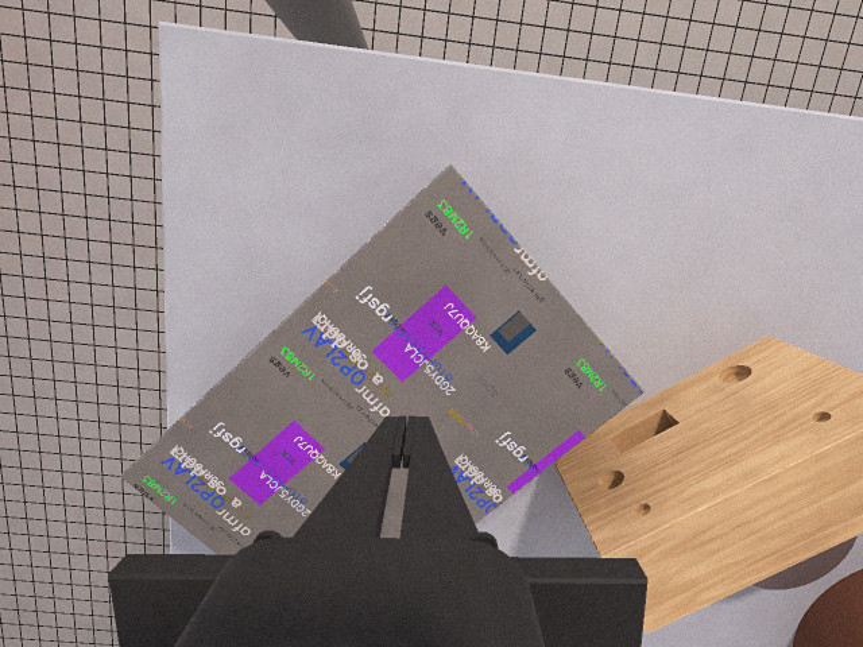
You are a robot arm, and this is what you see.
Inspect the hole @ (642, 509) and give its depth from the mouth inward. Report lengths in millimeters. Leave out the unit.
4

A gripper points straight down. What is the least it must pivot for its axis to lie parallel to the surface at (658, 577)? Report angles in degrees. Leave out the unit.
90

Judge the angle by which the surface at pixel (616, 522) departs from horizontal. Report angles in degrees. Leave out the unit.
90

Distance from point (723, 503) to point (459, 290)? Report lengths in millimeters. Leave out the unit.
141

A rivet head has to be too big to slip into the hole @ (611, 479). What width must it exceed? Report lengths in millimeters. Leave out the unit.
13

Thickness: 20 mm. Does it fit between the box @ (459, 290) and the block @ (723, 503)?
Yes.

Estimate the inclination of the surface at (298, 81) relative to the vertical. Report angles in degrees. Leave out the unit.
90

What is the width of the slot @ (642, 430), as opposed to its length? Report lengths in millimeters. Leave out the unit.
17

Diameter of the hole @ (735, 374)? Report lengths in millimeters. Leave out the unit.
16

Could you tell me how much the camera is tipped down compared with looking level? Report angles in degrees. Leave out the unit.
75

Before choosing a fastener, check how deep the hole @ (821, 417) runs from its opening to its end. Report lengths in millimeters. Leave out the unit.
4

